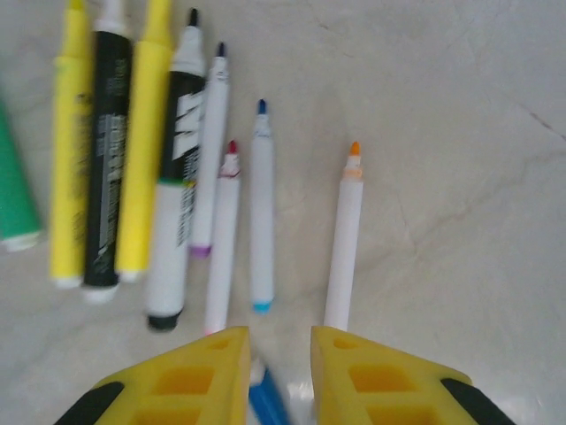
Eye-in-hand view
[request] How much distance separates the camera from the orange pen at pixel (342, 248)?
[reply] 14.6 centimetres
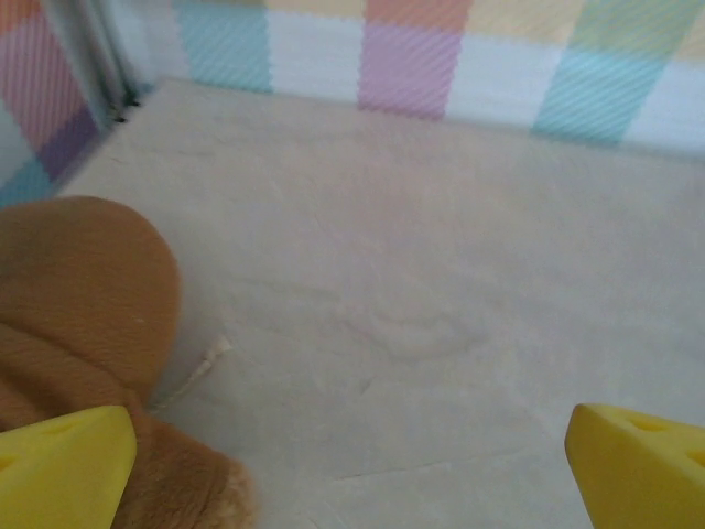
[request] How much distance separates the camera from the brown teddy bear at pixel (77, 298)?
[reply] 16.6 centimetres
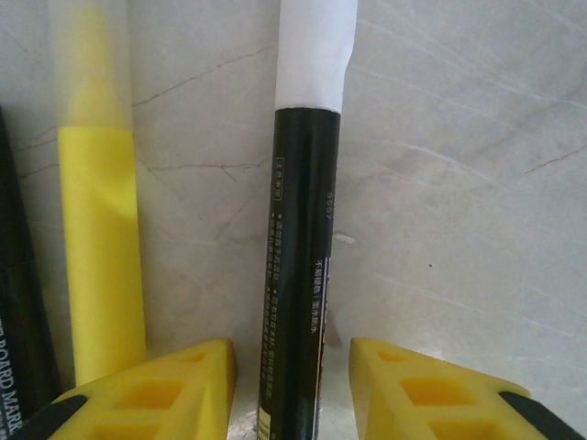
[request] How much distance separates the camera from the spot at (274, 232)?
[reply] 8.0 centimetres
